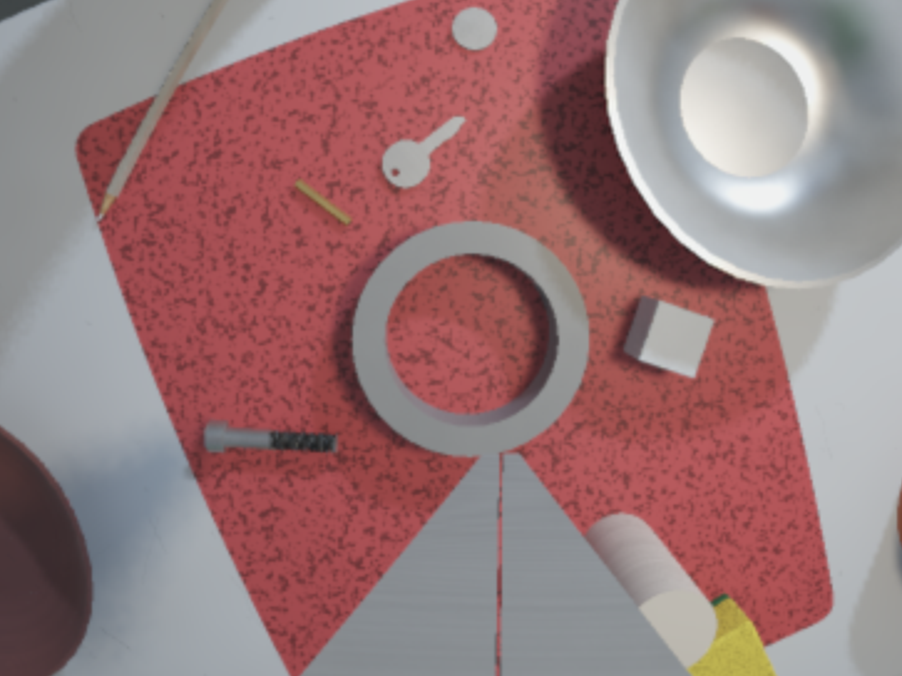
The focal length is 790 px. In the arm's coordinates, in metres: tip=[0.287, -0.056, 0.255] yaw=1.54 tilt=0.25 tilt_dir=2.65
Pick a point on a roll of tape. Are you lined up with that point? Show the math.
Roll of tape: at (488, 423)
Going straight down, the gripper lands at: (451, 343)
Error right in the picture ~ 0.016 m
Error up in the picture ~ -0.034 m
Picture right, in the arm's axes = (cos(yaw), sin(yaw)) = (cos(1.54), sin(1.54)) = (0.031, 1.000)
Picture up, in the arm's axes = (-sin(yaw), cos(yaw)) = (-1.000, 0.031)
Move = error right * picture right + error up * picture up = 0.016 * (0.031, 1.000) + (-0.034) * (-1.000, 0.031) = (0.034, 0.015) m
Target = tip + move = (0.287, -0.056) + (0.034, 0.015) = (0.321, -0.041) m
Length of the move = sqrt(0.034**2 + 0.015**2) = 0.037 m
Lined up (within 0.02 m)? 0.037 >= 0.02, so no
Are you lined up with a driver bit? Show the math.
Driver bit: at (324, 202)
Going straight down, the gripper lands at: (451, 343)
Error right in the picture ~ -0.057 m
Error up in the picture ~ 0.064 m
Picture right, in the arm's axes = (cos(yaw), sin(yaw)) = (cos(1.54), sin(1.54)) = (0.031, 1.000)
Picture up, in the arm's axes = (-sin(yaw), cos(yaw)) = (-1.000, 0.031)
Move = error right * picture right + error up * picture up = -0.057 * (0.031, 1.000) + 0.064 * (-1.000, 0.031) = (-0.066, -0.055) m
Target = tip + move = (0.287, -0.056) + (-0.066, -0.055) = (0.221, -0.111) m
Length of the move = sqrt((-0.066)**2 + (-0.055)**2) = 0.086 m
Lined up (within 0.02 m)? 0.086 >= 0.02, so no
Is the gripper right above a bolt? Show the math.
Bolt: at (267, 438)
Going straight down, the gripper lands at: (451, 343)
Error right in the picture ~ -0.085 m
Error up in the picture ~ -0.042 m
Picture right, in the arm's axes = (cos(yaw), sin(yaw)) = (cos(1.54), sin(1.54)) = (0.031, 1.000)
Picture up, in the arm's axes = (-sin(yaw), cos(yaw)) = (-1.000, 0.031)
Move = error right * picture right + error up * picture up = -0.085 * (0.031, 1.000) + (-0.042) * (-1.000, 0.031) = (0.039, -0.086) m
Target = tip + move = (0.287, -0.056) + (0.039, -0.086) = (0.326, -0.142) m
Length of the move = sqrt(0.039**2 + (-0.086)**2) = 0.094 m
Lined up (within 0.02 m)? 0.094 >= 0.02, so no
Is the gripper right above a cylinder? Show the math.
Cylinder: at (654, 585)
Going straight down, the gripper lands at: (451, 343)
Error right in the picture ~ 0.078 m
Error up in the picture ~ -0.088 m
Picture right, in the arm's axes = (cos(yaw), sin(yaw)) = (cos(1.54), sin(1.54)) = (0.031, 1.000)
Picture up, in the arm's axes = (-sin(yaw), cos(yaw)) = (-1.000, 0.031)
Move = error right * picture right + error up * picture up = 0.078 * (0.031, 1.000) + (-0.088) * (-1.000, 0.031) = (0.090, 0.075) m
Target = tip + move = (0.287, -0.056) + (0.090, 0.075) = (0.377, 0.019) m
Length of the move = sqrt(0.090**2 + 0.075**2) = 0.117 m
Lined up (within 0.02 m)? 0.117 >= 0.02, so no
